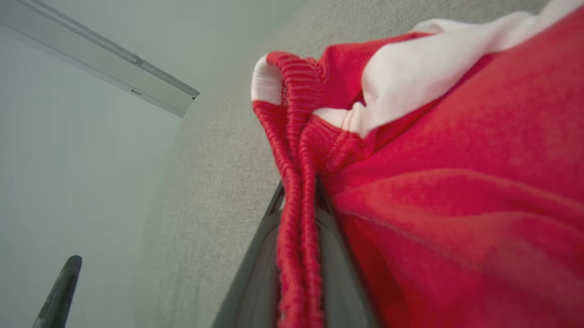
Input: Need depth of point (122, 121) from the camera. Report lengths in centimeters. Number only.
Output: 81
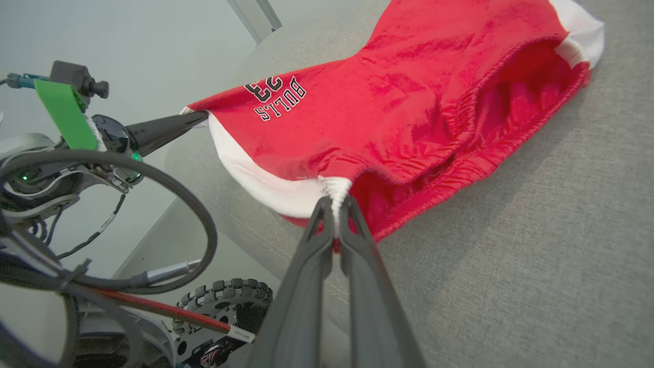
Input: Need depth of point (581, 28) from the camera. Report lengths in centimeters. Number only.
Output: 17
